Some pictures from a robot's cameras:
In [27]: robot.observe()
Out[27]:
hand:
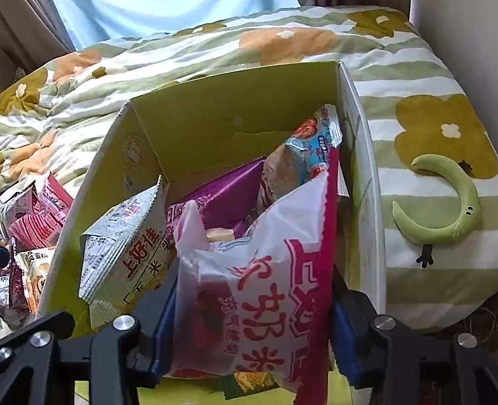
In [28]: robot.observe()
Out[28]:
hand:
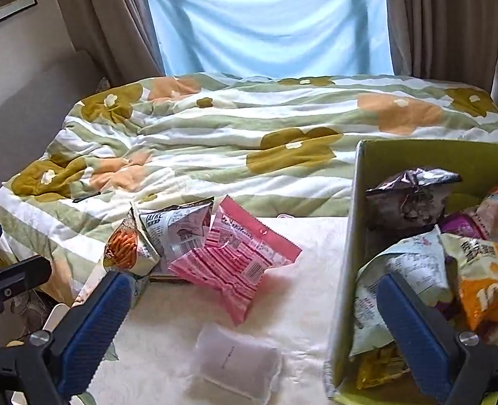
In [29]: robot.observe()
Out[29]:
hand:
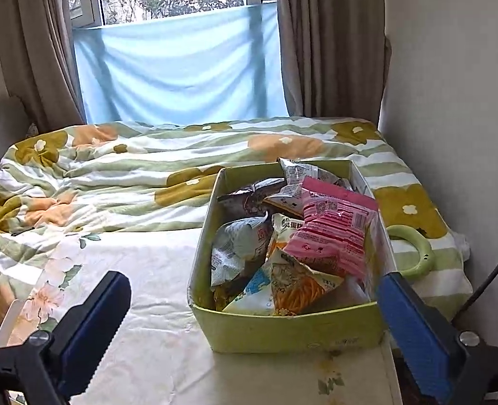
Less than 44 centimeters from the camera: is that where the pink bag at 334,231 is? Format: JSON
{"estimate": true}

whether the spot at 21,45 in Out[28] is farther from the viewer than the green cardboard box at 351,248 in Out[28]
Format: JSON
{"estimate": true}

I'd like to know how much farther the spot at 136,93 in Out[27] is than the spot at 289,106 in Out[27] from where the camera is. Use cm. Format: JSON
{"estimate_cm": 56.0}

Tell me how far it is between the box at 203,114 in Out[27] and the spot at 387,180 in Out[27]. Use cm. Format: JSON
{"estimate_cm": 37.7}

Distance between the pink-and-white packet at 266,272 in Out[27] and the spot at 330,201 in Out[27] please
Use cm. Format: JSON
{"estimate_cm": 3.4}

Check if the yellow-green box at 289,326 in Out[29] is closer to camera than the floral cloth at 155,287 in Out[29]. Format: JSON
{"estimate": true}

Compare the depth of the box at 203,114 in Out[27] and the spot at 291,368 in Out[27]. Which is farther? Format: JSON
{"estimate": "box at 203,114 in Out[27]"}

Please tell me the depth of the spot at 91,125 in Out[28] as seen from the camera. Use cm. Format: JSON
{"estimate_cm": 110.8}

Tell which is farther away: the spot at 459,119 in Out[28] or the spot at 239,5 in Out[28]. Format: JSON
{"estimate": "spot at 239,5 in Out[28]"}

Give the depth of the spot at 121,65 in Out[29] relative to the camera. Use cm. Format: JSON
{"estimate_cm": 149.0}

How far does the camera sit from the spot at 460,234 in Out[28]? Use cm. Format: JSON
{"estimate_cm": 25.8}

